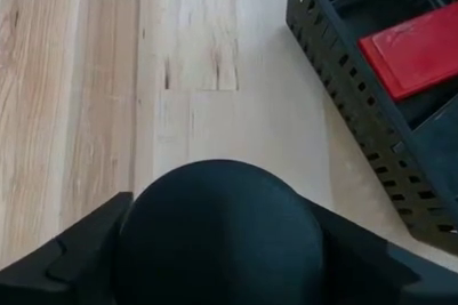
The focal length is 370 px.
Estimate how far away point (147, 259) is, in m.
0.075
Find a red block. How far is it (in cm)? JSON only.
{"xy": [439, 46], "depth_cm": 18.1}
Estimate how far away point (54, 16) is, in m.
0.204
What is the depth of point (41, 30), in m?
0.201
